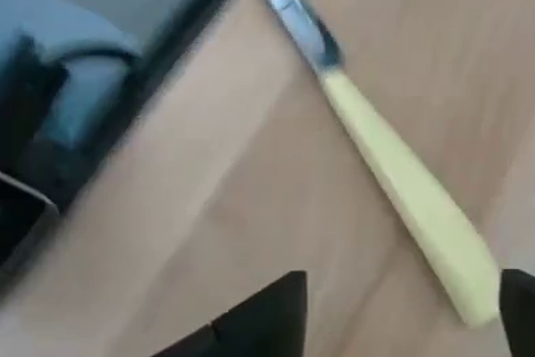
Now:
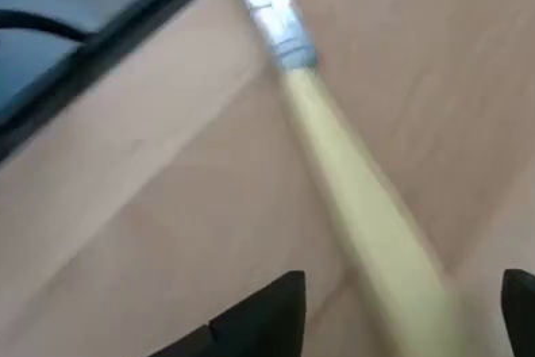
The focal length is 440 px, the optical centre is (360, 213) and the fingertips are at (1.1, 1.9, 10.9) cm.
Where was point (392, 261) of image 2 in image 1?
[432, 226]
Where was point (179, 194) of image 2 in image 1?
[252, 190]
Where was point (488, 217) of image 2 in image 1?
[502, 181]
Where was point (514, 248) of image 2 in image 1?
[524, 202]
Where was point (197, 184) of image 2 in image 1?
[266, 180]
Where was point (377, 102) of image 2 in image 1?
[400, 92]
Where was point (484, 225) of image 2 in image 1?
[499, 188]
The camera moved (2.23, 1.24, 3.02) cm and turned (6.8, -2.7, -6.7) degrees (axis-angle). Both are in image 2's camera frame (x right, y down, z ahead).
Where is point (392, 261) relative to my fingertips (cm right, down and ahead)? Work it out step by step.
In image 1: (432, 226)
Lens distortion: small
Without the rotation = (432, 226) rotated by (-6.8, 2.7, 6.7) degrees = (449, 289)
Disparity in x = 449 - 392 = 57 px
Pixels from centre = 449 - 360 = 89 px
Depth = (focal length * move right - pixels from centre * move ahead) / disparity = (440 * 2.23 - 89 * 3.02) / 57 = (981.2 - 268.78) / 57 = 712.42 / 57 = 12.5 cm
Right of the camera = (x - centre x) * depth / focal length = (392 - 360) * 12.5 / 440 = 0.9 cm
Down from the camera = (y - centre y) * depth / focal length = (261 - 213) * 12.5 / 440 = 1.4 cm
From the fingertips = (right, down, depth) - fingertips = (0.9, 1.4, 12.5) - (1.1, 1.9, 10.9) = (-0.2, -0.5, 1.6) cm
Between the fingers? no
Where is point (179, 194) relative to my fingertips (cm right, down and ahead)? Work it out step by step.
In image 1: (252, 190)
Lens distortion: small
Without the rotation = (252, 190) rotated by (-6.8, 2.7, 6.7) degrees = (274, 231)
Disparity in x = 274 - 179 = 95 px
Pixels from centre = 274 - 360 = -86 px
Depth = (focal length * move right - pixels from centre * move ahead) / disparity = (440 * 2.23 - (-86) * 3.02) / 95 = (981.2 - (-259.72)) / 95 = 1240.92 / 95 = 13.1 cm
Right of the camera = (x - centre x) * depth / focal length = (179 - 360) * 13.1 / 440 = -5.4 cm
Down from the camera = (y - centre y) * depth / focal length = (194 - 213) * 13.1 / 440 = -0.6 cm
From the fingertips = (right, down, depth) - fingertips = (-5.4, -0.6, 13.1) - (1.1, 1.9, 10.9) = (-6.5, -2.5, 2.2) cm
Between the fingers? no
